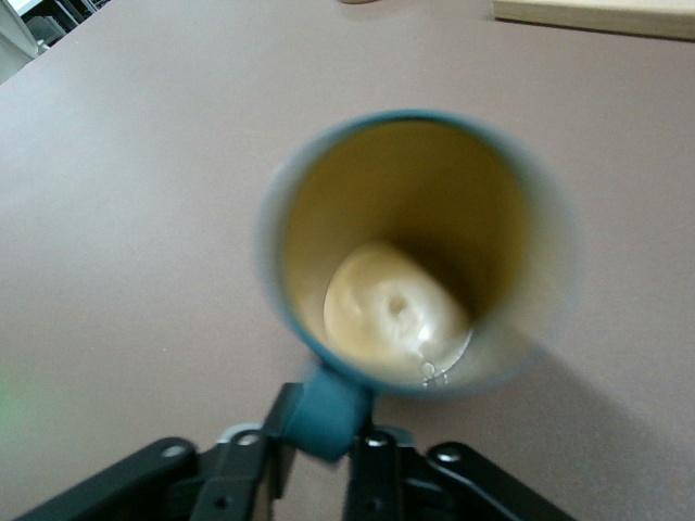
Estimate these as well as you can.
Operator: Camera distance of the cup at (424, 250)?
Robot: Roughly 7.1 inches.
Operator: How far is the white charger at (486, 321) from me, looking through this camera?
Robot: No white charger in view.
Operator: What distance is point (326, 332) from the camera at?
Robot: Roughly 6.5 inches.
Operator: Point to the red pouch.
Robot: Not visible.
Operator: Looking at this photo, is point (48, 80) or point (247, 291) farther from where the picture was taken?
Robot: Point (48, 80).
